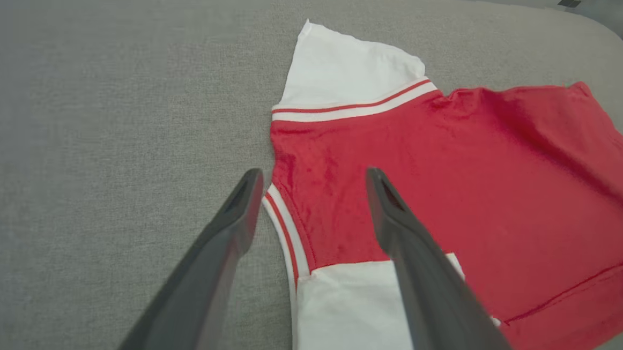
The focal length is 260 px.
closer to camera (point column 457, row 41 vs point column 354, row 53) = point column 354, row 53
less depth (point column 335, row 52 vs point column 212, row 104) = point column 212, row 104
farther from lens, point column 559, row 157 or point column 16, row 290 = point column 559, row 157
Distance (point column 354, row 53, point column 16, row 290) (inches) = 13.2
